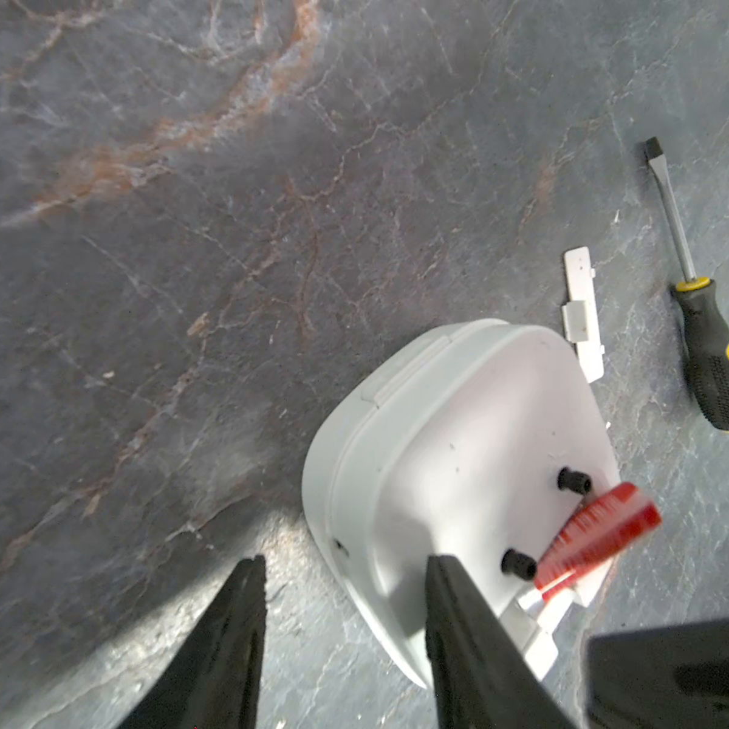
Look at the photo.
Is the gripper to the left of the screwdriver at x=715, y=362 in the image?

Yep.

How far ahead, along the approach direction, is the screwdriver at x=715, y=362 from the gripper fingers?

Estimated 5.1 in.

